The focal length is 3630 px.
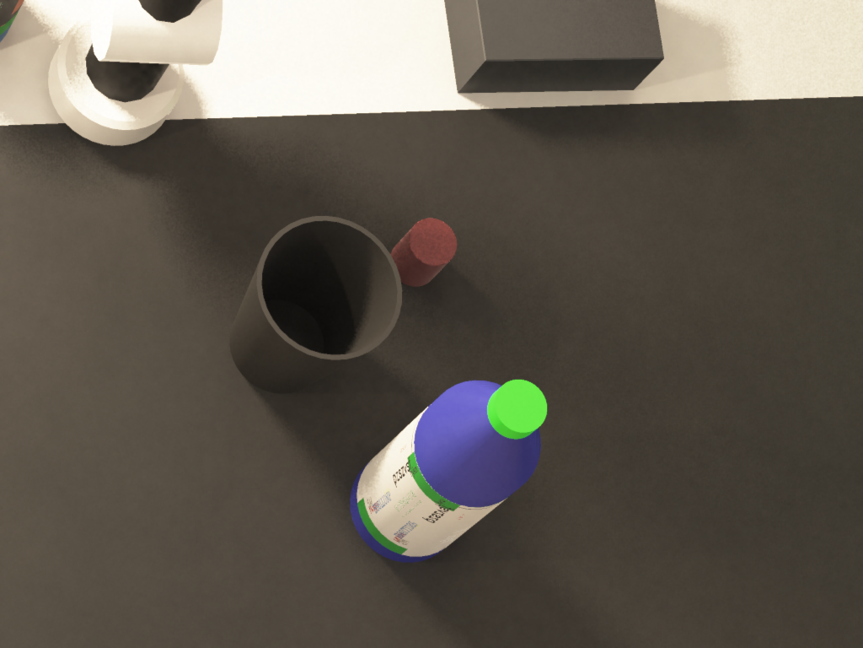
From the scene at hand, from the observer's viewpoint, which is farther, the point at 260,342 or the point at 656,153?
the point at 656,153

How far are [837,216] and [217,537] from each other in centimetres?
47.2

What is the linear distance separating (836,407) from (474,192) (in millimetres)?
266

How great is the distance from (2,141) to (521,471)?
0.387 meters

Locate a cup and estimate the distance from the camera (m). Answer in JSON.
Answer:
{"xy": [314, 304], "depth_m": 2.172}

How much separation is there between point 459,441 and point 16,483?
0.274 metres

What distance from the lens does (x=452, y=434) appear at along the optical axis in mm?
2007

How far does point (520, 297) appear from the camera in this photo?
2233 millimetres

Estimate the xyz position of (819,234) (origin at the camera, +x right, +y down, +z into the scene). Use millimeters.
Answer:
(247, -57, 2310)

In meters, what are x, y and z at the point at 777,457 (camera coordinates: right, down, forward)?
(0.215, 0.083, 2.253)

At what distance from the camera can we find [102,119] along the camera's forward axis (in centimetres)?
214.8

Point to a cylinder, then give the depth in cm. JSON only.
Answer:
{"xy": [424, 251], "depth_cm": 217.7}

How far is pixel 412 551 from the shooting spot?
213.3 cm

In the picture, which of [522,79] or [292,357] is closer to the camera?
[292,357]

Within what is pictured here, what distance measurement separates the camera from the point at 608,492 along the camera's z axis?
2211 millimetres

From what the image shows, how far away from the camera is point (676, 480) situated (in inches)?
87.68

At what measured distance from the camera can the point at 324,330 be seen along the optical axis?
2.178 m

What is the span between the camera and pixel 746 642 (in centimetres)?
220.8
